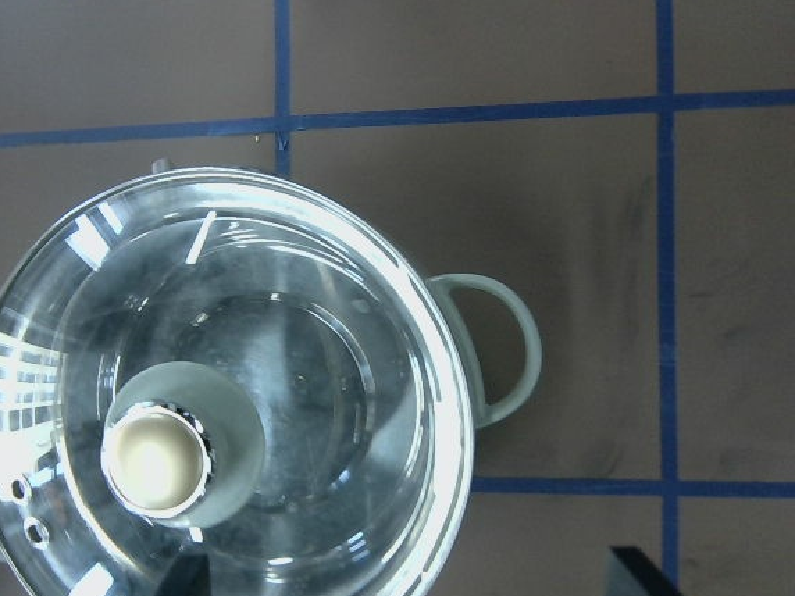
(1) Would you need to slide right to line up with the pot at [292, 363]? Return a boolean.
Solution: false
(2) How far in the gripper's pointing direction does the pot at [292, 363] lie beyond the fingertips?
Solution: about 23.7 centimetres
